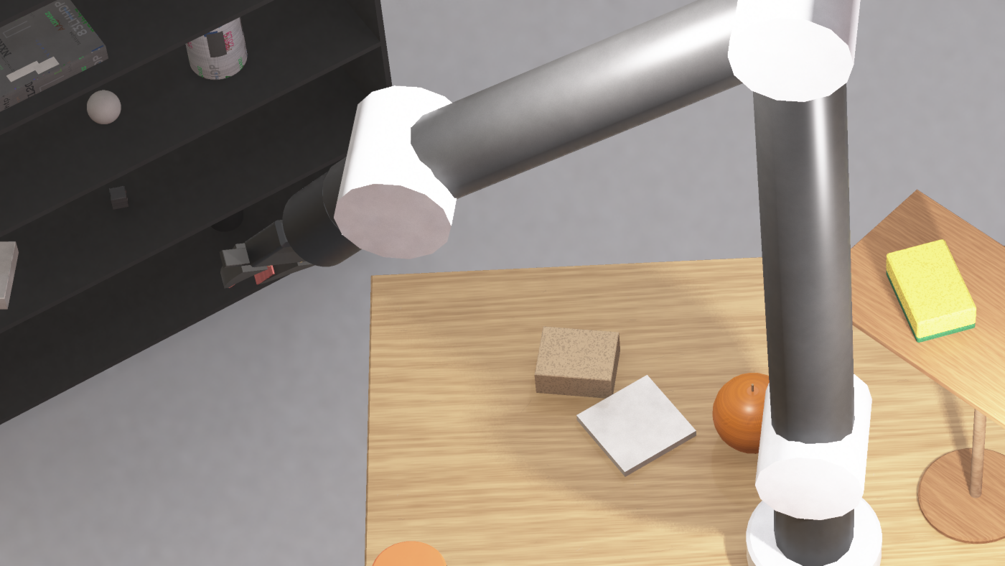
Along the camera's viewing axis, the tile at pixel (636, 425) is 11.7ft out.
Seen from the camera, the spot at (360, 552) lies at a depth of 14.7ft.
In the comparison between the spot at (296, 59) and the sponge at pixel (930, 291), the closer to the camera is the sponge at pixel (930, 291).
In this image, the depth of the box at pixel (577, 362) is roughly 11.8ft.
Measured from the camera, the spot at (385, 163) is 9.7ft away.
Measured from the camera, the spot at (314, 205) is 10.1ft away.
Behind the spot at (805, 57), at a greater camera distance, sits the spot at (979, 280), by 1.6ft.
